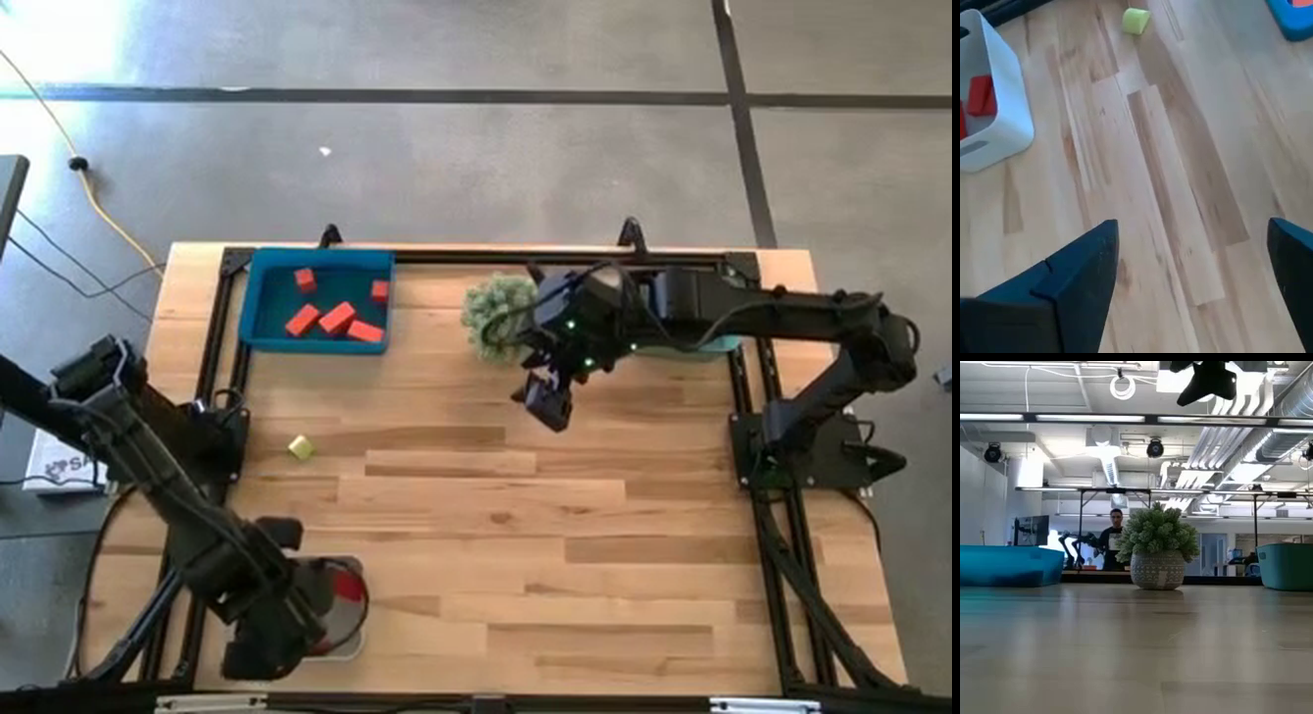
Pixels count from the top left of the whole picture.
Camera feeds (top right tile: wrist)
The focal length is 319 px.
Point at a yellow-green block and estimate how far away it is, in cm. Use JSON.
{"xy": [1135, 20], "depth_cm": 44.7}
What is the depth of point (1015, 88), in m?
0.441
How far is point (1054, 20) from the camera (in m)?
0.502
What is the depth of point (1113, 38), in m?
0.465
